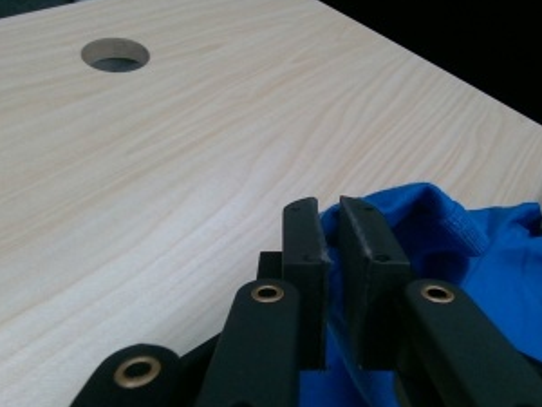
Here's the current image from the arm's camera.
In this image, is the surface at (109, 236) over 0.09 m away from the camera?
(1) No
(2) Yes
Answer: 2
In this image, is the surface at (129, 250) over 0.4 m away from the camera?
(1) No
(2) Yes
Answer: 1
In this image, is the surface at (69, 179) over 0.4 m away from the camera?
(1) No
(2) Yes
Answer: 1
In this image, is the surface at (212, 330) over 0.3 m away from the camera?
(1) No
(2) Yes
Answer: 1
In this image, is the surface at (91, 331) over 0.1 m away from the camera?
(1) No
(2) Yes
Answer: 2
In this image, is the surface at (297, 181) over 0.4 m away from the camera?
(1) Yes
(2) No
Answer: 2
